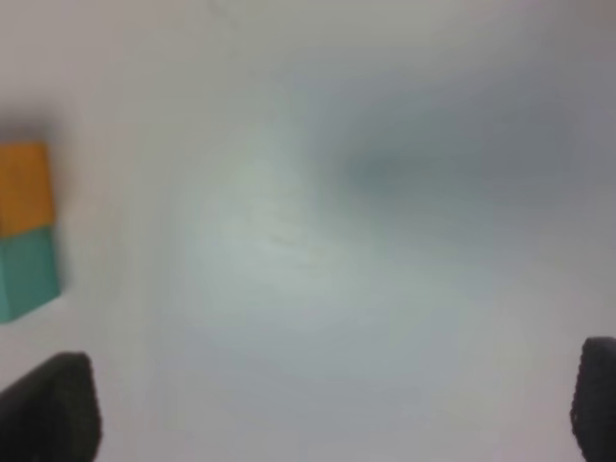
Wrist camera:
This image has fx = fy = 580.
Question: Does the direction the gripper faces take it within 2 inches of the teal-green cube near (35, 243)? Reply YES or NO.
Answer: NO

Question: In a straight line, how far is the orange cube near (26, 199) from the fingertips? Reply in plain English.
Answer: The straight-line distance between the gripper tips and the orange cube near (26, 199) is 19.6 centimetres.

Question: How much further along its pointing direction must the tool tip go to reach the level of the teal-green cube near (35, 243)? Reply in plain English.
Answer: Along the gripper's pointing direction, the teal-green cube near (35, 243) lies ahead of the fingertips by 14.8 centimetres.

